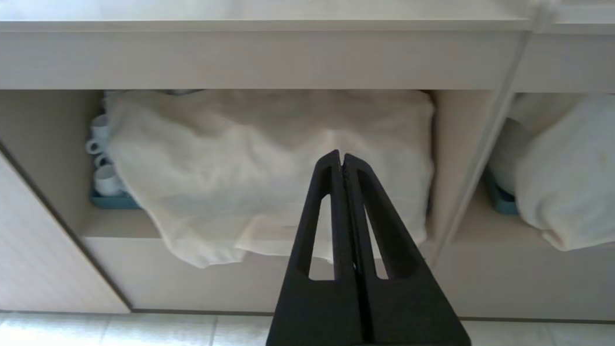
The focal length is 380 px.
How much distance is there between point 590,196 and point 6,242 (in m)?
1.27

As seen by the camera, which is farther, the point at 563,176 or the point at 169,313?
the point at 169,313

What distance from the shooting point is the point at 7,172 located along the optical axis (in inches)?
26.77

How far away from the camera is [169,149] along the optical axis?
31.71 inches

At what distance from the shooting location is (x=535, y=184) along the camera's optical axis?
0.77 meters

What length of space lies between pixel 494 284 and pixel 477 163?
44.7cm

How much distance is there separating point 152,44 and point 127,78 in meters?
0.08

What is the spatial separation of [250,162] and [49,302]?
30.60 inches

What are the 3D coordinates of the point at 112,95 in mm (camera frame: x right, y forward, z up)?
(-439, 860, 174)

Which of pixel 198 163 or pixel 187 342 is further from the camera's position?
pixel 187 342

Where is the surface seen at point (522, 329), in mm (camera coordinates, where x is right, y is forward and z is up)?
(613, 1064, -446)

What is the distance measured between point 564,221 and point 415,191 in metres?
0.32

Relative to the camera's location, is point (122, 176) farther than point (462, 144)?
Yes

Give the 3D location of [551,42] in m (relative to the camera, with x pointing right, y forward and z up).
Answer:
(0.311, 0.483, 0.167)

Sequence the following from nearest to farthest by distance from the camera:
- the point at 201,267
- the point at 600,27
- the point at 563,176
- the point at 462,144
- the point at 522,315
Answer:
the point at 600,27 < the point at 462,144 < the point at 563,176 < the point at 201,267 < the point at 522,315

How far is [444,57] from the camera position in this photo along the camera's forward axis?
0.51 meters

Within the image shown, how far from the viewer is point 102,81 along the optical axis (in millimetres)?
553

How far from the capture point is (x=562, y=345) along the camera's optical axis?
1.03 meters

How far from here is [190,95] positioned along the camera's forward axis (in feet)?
2.81

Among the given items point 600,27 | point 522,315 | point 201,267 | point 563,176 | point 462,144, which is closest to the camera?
point 600,27

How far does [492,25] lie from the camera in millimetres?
470

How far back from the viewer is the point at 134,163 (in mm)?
814

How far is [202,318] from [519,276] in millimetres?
860
